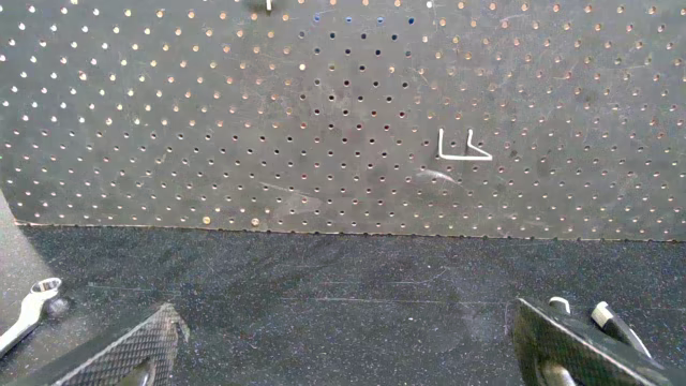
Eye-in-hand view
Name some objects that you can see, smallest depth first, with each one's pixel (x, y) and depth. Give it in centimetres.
silver wrench: [32, 306], 27.8 cm
black metal pegboard: [539, 119], 31.8 cm

